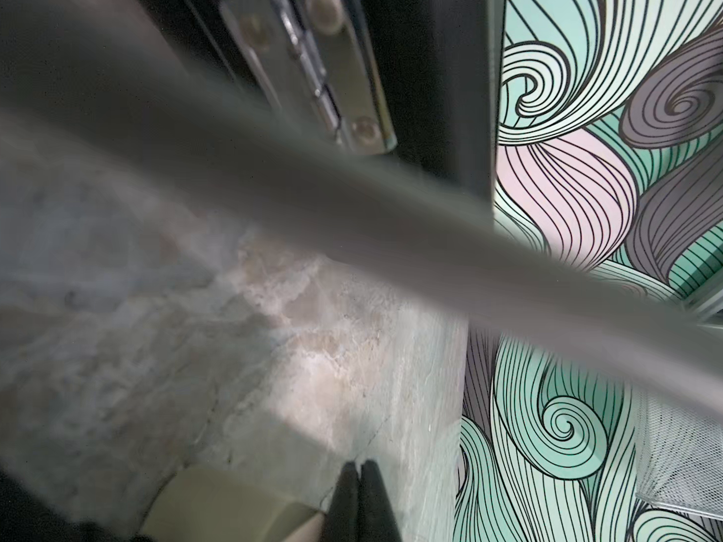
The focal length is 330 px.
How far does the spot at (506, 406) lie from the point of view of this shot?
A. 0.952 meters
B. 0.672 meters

B

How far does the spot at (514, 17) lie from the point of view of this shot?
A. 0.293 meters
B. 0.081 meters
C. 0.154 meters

A

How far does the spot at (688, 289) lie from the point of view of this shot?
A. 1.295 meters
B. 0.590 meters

B

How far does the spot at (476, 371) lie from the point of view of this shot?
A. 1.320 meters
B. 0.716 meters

B

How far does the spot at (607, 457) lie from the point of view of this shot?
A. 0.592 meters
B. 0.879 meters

A

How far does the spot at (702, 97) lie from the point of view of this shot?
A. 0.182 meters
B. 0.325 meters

B

